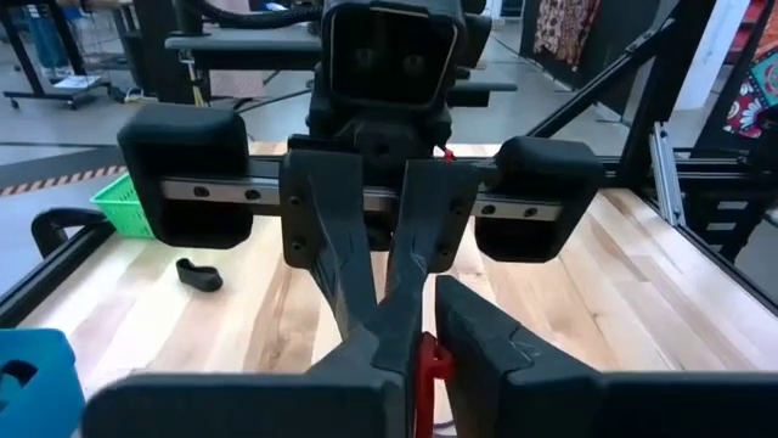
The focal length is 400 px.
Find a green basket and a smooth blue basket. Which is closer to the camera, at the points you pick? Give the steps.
Green basket: at (117, 201), depth ≈ 43.4 cm
Smooth blue basket: at (41, 411), depth ≈ 24.3 cm
Depths: 24.3 < 43.4
Closer: smooth blue basket
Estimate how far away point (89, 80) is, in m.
3.740
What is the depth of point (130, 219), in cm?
44.9
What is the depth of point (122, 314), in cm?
36.7
